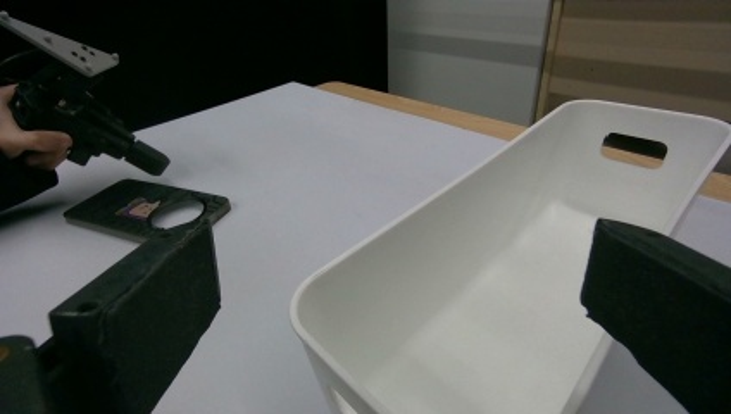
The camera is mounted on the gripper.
[request] Check which of the spot at pixel column 593, row 145 and the spot at pixel column 121, row 106 is farther from the camera.
[reply] The spot at pixel column 121, row 106.
[request] Check which of the spot at pixel column 456, row 397 and the spot at pixel column 397, row 118 is farther from the camera.
[reply] The spot at pixel column 397, row 118.
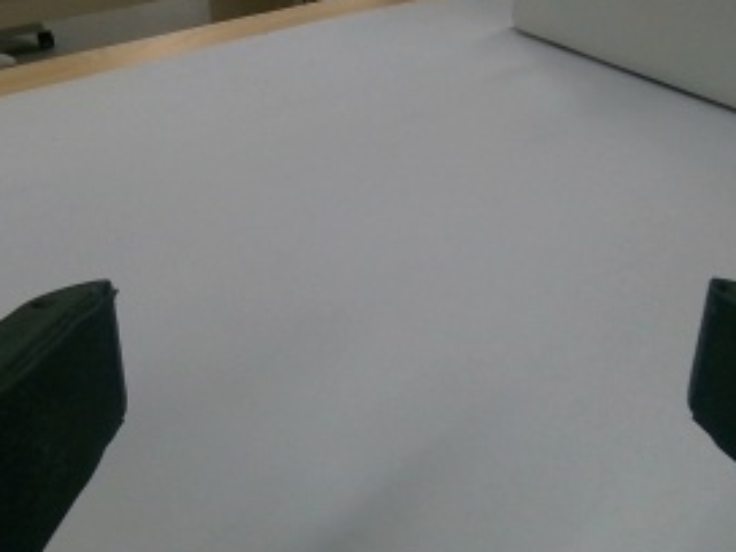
[request] Check which of the spot at pixel column 558, row 152 and the spot at pixel column 326, row 41 is farther from the camera.
[reply] The spot at pixel column 326, row 41.
[request] Check which of the spot at pixel column 244, row 374 and the spot at pixel column 315, row 507 is farther from the camera.
[reply] The spot at pixel column 244, row 374.
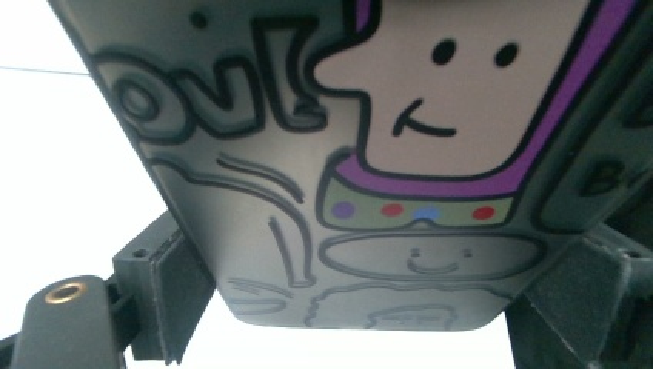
[request] Check which of the spot at pixel column 26, row 71 and the spot at pixel column 630, row 311 is farther from the camera.
[reply] The spot at pixel column 26, row 71.
[request] Check which of the spot at pixel column 46, row 99 and the spot at pixel column 579, row 262 is farther from the camera.
[reply] The spot at pixel column 46, row 99.
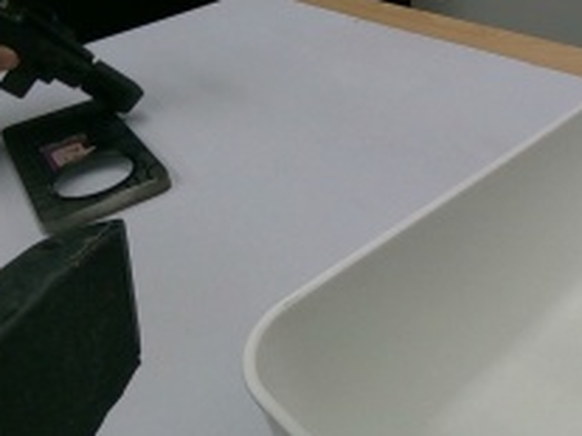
[request] Check which of the spot at pixel column 223, row 223 and the spot at pixel column 350, row 310 is farther from the camera.
[reply] The spot at pixel column 223, row 223.
[request] Check which of the spot at pixel column 130, row 102 and the spot at pixel column 560, row 158 is farther from the camera.
[reply] The spot at pixel column 130, row 102.
